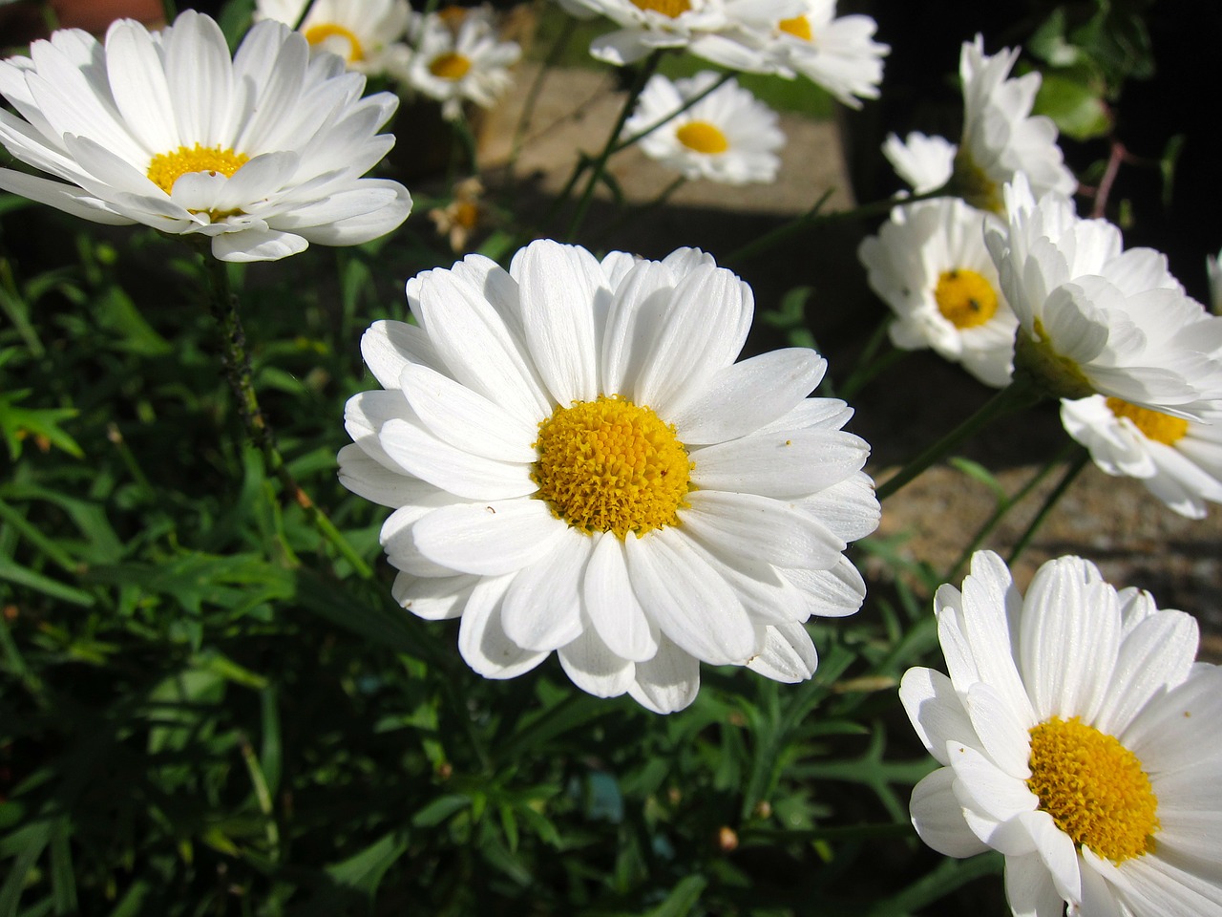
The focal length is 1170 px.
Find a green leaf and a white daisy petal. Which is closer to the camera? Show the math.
Green leaf: at (1073, 104), depth: about 22.6 cm
White daisy petal: at (779, 462), depth: about 11.0 cm
Compare the depths: 11.0 < 22.6
Answer: white daisy petal
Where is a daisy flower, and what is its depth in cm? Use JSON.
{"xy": [606, 471], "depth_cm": 11.3}
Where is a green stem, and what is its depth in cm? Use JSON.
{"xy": [257, 415], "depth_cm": 11.6}
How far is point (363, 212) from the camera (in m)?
0.11
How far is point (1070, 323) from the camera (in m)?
0.12
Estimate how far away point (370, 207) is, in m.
0.11
